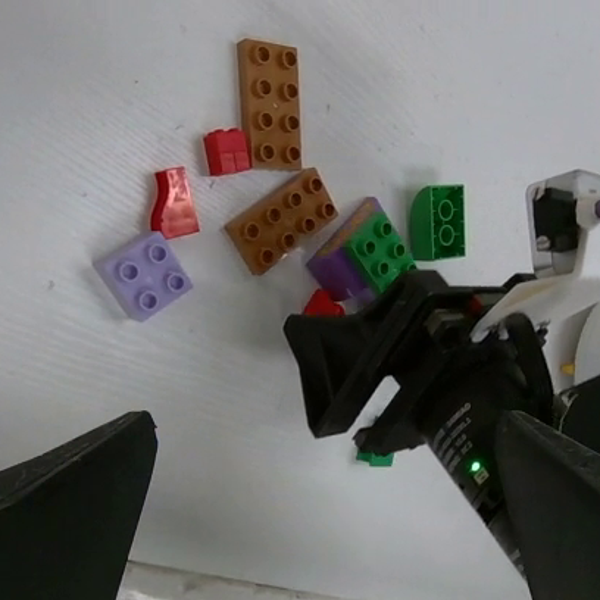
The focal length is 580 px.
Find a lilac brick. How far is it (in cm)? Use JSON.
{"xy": [144, 278], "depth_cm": 26.6}
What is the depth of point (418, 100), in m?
0.371
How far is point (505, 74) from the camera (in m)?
0.415
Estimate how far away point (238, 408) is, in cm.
32.9
